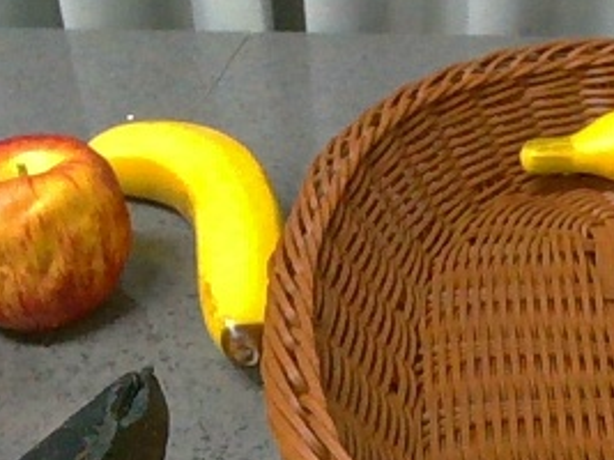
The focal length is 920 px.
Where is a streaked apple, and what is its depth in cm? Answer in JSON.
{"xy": [26, 212], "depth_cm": 32.7}
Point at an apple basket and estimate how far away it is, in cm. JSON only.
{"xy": [532, 438], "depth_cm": 29.1}
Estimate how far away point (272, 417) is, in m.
0.227
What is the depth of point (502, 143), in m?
0.416
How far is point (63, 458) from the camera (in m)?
0.082
